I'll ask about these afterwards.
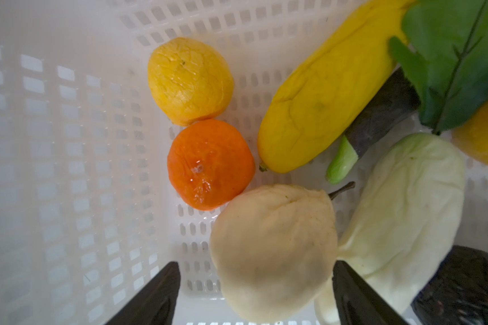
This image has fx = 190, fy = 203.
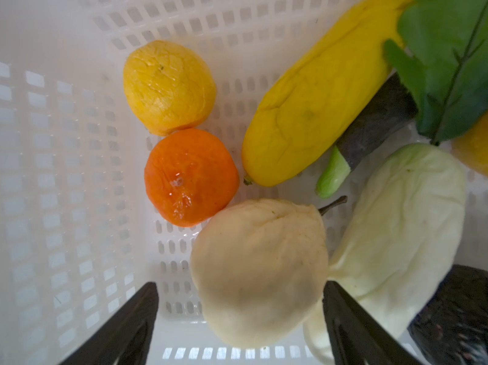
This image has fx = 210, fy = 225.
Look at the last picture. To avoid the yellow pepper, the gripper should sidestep left.
